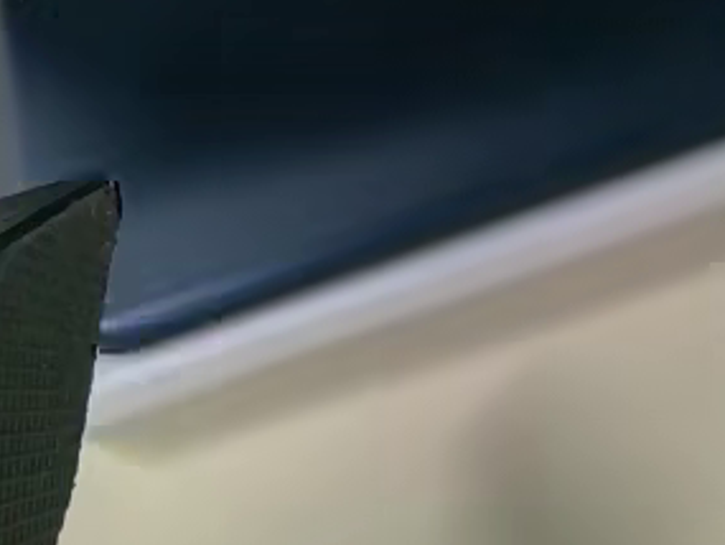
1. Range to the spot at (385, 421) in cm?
14.8 centimeters
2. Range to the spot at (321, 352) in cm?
15.2 centimeters
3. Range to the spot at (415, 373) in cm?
14.8 centimeters
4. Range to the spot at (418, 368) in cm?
14.9 centimeters
